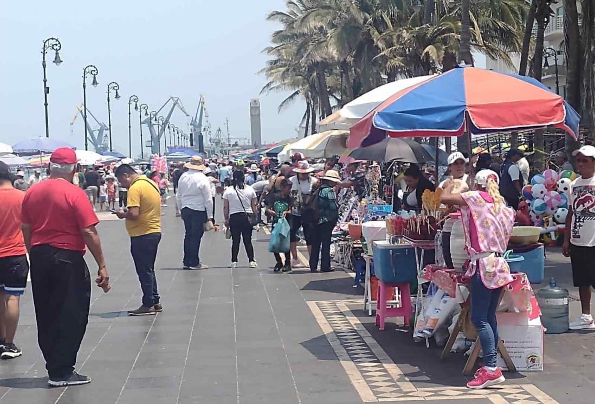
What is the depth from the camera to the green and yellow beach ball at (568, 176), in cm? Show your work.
Edges: (559, 173), (576, 177)
Physical size across the line of sight ≈ 34.9 cm
Size in pixels = √((576 - 559)² + (177 - 173)²) = 17 px
Focal length ≈ 810 px
Depth = focal length × physical size / size in pixels = 810 × 34.9 / 17 = 1662.9 cm
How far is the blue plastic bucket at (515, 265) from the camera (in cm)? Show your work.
Edges: (505, 259), (524, 259)
Physical size across the line of sight ≈ 16.7 cm
Size in pixels = 524 - 505 = 19 px
Depth = focal length × physical size / size in pixels = 810 × 16.7 / 19 = 711.9 cm
